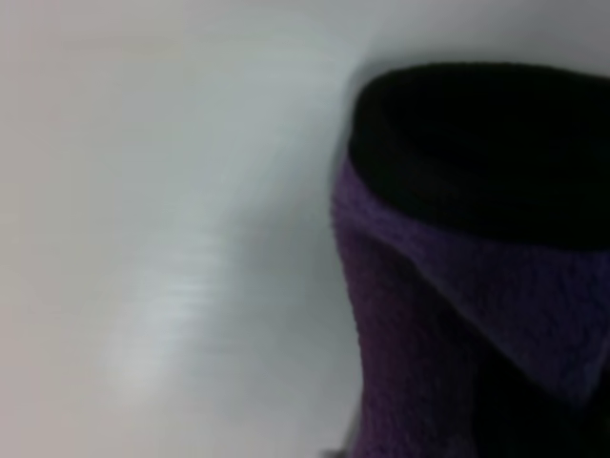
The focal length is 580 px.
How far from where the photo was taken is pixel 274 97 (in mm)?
116

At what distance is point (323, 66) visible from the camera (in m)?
0.11

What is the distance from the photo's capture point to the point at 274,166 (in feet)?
0.40

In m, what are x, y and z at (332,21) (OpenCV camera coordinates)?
(0.006, -0.040, 0.110)

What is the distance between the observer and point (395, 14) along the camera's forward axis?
0.11 m

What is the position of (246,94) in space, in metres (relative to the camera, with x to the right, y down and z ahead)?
(-0.011, -0.028, 0.115)

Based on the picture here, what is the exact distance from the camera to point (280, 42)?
11.2cm

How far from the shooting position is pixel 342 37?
11.2 centimetres

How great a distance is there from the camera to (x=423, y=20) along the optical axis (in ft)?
0.36

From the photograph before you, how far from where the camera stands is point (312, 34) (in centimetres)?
11.1
